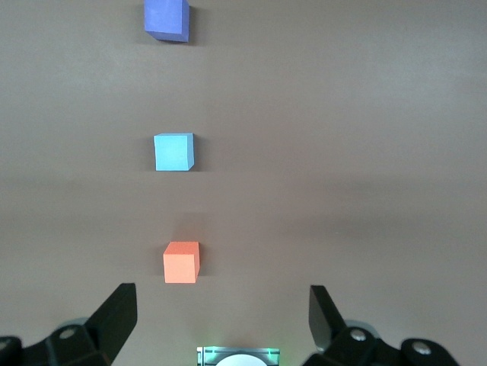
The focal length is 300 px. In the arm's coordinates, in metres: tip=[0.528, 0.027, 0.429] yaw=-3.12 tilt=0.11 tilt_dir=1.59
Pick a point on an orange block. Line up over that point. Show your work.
Orange block: pixel (180, 261)
Going straight down, the gripper lands at: (237, 165)
Error right in the image: about -0.114 m
Error up in the image: about -0.179 m
Image right, in the arm's axes = (cos(yaw), sin(yaw)) = (cos(-3.12), sin(-3.12)) = (-1.000, -0.022)
Image up, in the arm's axes = (-sin(yaw), cos(yaw)) = (0.022, -1.000)
Move = error right * image right + error up * image up = -0.114 * (-1.000, -0.022) + (-0.179) * (0.022, -1.000) = (0.110, 0.182) m
New position = tip + move = (0.528, 0.027) + (0.110, 0.182) = (0.638, 0.209) m
Distance to move = sqrt(0.110^2 + 0.182^2) = 0.213 m
Lined up before moving (within 0.02 m)? 0.213 >= 0.02, so no
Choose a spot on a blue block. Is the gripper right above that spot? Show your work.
Blue block: pixel (174, 151)
Going straight down, the gripper lands at: (237, 165)
Error right in the image: about -0.108 m
Error up in the image: about 0.037 m
Image right, in the arm's axes = (cos(yaw), sin(yaw)) = (cos(-3.12), sin(-3.12)) = (-1.000, -0.022)
Image up, in the arm's axes = (-sin(yaw), cos(yaw)) = (0.022, -1.000)
Move = error right * image right + error up * image up = -0.108 * (-1.000, -0.022) + 0.037 * (0.022, -1.000) = (0.109, -0.035) m
New position = tip + move = (0.528, 0.027) + (0.109, -0.035) = (0.637, -0.008) m
Distance to move = sqrt(0.109^2 + (-0.035)^2) = 0.114 m
Lined up (within 0.02 m)? 0.114 >= 0.02, so no
